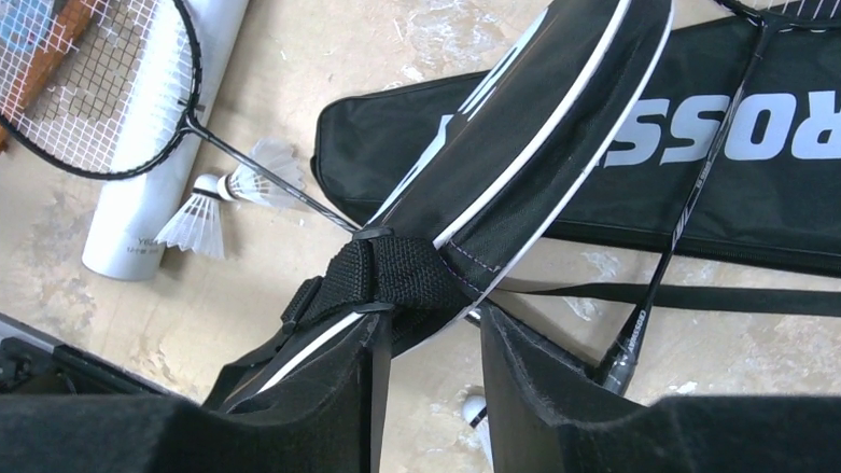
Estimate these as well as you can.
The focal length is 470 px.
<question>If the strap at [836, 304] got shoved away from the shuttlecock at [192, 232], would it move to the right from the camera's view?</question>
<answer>yes</answer>
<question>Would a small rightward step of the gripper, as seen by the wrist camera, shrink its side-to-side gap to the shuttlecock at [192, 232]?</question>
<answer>no</answer>
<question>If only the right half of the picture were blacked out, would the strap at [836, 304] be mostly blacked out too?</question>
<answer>yes</answer>
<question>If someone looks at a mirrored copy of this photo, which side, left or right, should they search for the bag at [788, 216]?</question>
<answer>left</answer>
